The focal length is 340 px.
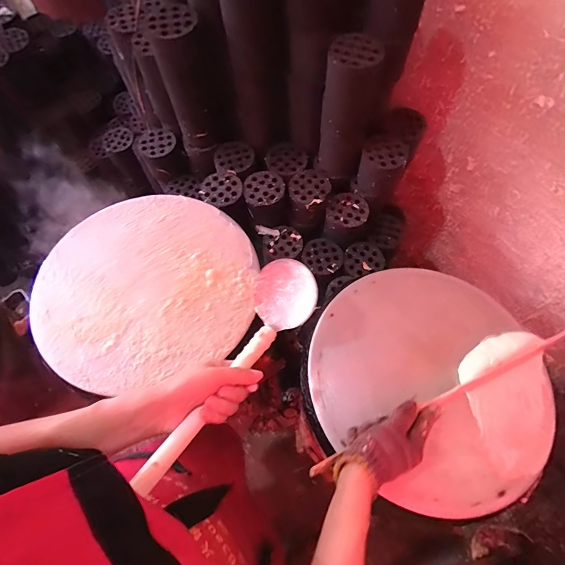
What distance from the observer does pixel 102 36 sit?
117.7 centimetres

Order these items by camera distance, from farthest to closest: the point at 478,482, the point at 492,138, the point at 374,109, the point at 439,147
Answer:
the point at 439,147 → the point at 492,138 → the point at 374,109 → the point at 478,482

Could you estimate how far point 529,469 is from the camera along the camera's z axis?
480 mm

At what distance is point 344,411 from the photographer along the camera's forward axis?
0.511 meters

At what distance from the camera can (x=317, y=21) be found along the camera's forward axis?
614 mm

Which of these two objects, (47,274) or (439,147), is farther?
(439,147)

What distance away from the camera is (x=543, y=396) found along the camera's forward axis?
527mm

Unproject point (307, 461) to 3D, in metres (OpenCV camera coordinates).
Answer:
(0.083, 0.589, 1.132)

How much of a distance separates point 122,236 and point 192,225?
12.6cm

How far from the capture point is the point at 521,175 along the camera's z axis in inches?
31.08

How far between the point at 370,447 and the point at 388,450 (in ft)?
0.069

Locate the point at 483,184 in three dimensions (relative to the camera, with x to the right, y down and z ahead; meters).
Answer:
(0.513, -0.249, 0.874)

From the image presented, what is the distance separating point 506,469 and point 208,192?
74.4cm

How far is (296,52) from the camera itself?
0.664 meters

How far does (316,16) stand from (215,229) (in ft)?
1.363

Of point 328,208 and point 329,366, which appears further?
point 328,208

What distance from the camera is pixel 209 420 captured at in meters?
0.365

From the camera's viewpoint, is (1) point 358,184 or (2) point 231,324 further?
(1) point 358,184

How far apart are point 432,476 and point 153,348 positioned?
444 mm

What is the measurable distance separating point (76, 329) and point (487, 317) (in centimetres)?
67.8

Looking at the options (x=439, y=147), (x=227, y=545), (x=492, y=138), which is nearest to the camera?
(x=227, y=545)

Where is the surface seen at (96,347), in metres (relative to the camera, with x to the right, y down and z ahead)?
(-0.288, 0.101, 0.532)

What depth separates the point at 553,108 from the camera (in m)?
0.677
